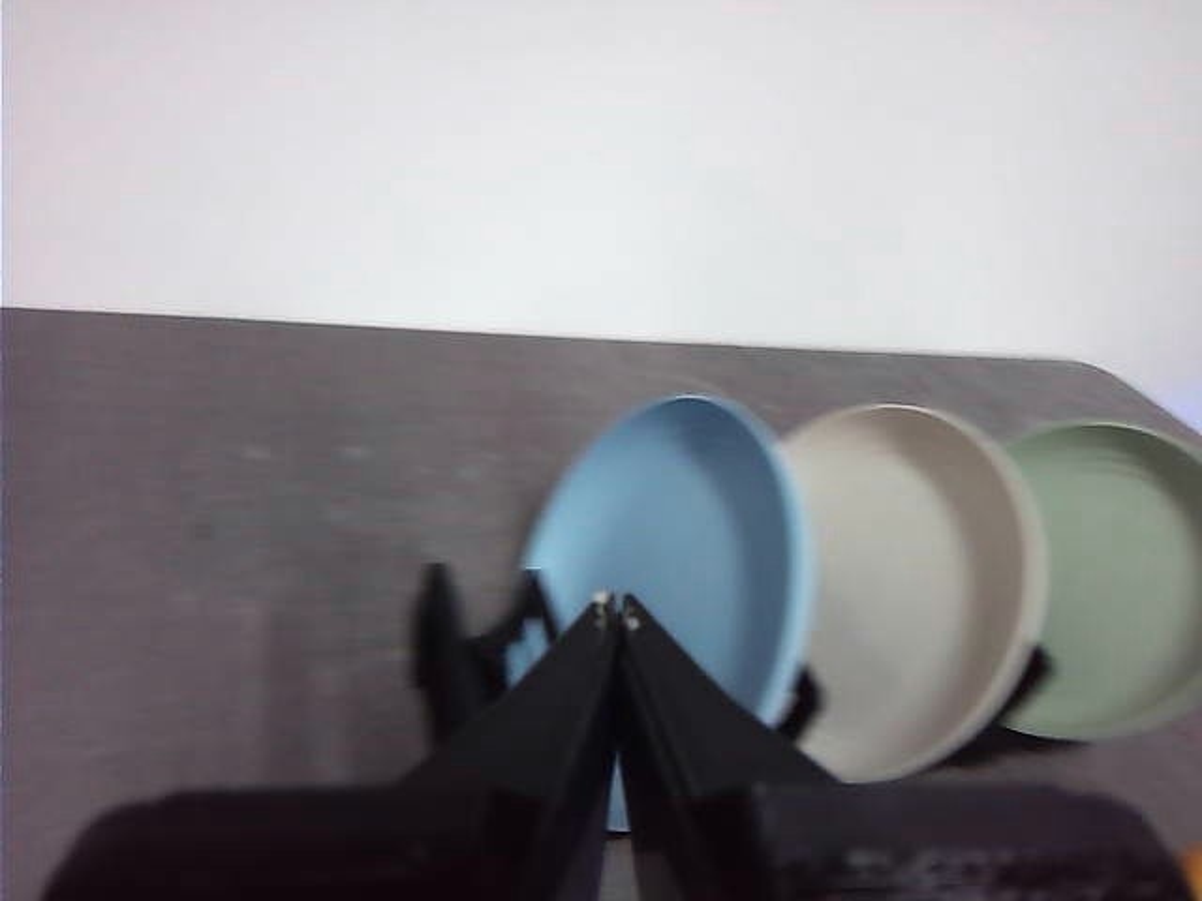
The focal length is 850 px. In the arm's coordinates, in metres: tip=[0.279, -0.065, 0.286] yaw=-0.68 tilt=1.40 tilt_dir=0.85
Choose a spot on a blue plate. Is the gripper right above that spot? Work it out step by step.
Blue plate: pixel (695, 545)
Where the gripper would land: below the picture
Gap right in the picture ≈ 0.074 m
Gap up in the picture ≈ 0.239 m
Picture right, in the arm's axes = (cos(yaw), sin(yaw)) = (cos(-0.68), sin(-0.68)) = (0.778, -0.629)
Picture up, in the arm's axes = (-sin(yaw), cos(yaw)) = (0.629, 0.778)
Move = gap right * picture right + gap up * picture up = 0.074 * (0.778, -0.629) + 0.239 * (0.629, 0.778) = (0.208, 0.139) m
Goal = tip + move = (0.279, -0.065) + (0.208, 0.139) = (0.487, 0.074) m
Length of the move = sqrt(0.208^2 + 0.139^2) = 0.250 m
Lined up (within 0.02 m)? 0.250 >= 0.02, so no
